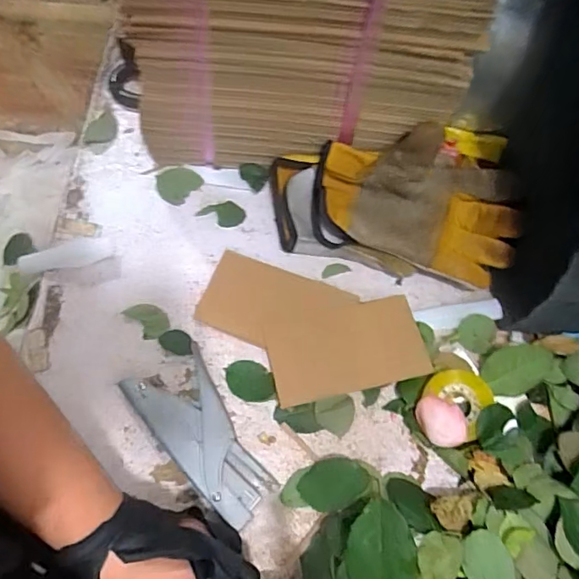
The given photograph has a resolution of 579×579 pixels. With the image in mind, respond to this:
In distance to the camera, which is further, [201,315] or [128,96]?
[128,96]

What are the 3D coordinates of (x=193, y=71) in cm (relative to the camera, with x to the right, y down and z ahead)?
(-8.3, -18.8, 44.9)

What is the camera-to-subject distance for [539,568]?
1.265 feet

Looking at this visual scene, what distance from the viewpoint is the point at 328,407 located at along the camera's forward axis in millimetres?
454

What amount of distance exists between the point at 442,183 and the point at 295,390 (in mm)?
237

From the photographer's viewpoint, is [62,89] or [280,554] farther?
[62,89]

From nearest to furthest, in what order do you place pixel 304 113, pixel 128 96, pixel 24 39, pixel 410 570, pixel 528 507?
pixel 410 570
pixel 528 507
pixel 304 113
pixel 128 96
pixel 24 39

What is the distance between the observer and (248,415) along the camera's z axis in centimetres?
45.3

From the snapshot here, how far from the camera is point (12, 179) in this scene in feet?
3.53

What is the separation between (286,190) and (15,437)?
0.34 metres

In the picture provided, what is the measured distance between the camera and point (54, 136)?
116.5 centimetres

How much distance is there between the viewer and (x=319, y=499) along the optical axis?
41.6 centimetres

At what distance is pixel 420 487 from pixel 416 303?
0.559 ft

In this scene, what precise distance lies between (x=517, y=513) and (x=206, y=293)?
0.32 m

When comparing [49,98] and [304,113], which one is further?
[49,98]

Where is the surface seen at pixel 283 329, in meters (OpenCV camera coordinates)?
(-0.005, 0.037, 0.486)

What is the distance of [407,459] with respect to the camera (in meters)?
0.44

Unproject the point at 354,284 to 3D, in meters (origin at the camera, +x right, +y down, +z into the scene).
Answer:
(0.064, -0.005, 0.518)

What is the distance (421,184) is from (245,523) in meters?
0.33

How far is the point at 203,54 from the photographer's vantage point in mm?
432

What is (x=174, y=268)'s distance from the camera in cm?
51.5

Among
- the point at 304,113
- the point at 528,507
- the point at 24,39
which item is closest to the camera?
the point at 528,507

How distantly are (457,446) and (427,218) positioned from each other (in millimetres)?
209
